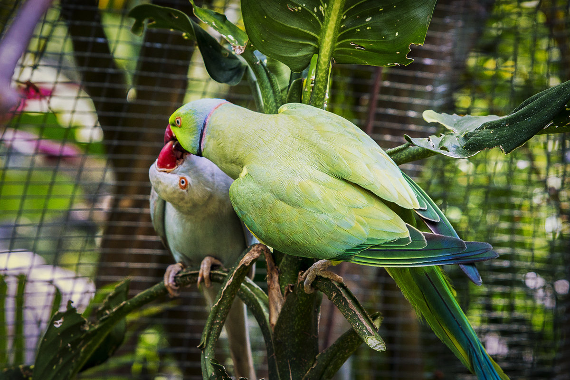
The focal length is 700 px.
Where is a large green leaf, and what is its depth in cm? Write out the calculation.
Location: (204, 42)
Edge pixels: (138, 5), (242, 74)
Apparent size = √((242 − 138)² + (74 − 5)²) = 125 px
Real size ≈ 8.8 cm
Depth = focal length × real size ÷ apparent size = 700 × 8.8 ÷ 125 = 49.3 cm
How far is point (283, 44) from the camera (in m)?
0.422
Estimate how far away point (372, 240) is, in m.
0.375
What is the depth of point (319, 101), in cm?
42.3
